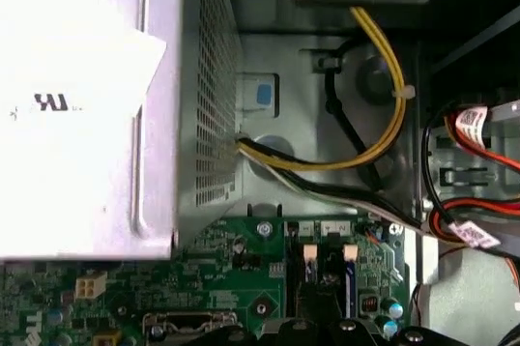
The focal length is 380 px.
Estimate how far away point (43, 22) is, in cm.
7.3
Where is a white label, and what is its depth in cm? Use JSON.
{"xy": [471, 120], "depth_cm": 16.2}
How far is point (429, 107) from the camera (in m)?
0.23
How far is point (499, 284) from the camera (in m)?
0.23
